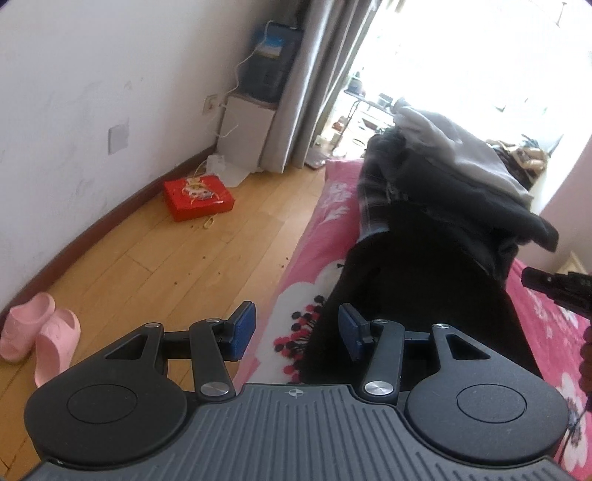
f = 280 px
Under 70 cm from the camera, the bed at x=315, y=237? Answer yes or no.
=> yes
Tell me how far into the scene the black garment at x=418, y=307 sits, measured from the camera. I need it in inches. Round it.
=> 8 in
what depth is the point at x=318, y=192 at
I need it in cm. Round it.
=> 139 cm
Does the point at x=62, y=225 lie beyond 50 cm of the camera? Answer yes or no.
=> yes
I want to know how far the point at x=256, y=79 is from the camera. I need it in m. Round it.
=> 1.10 m
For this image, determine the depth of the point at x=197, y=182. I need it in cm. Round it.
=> 103 cm
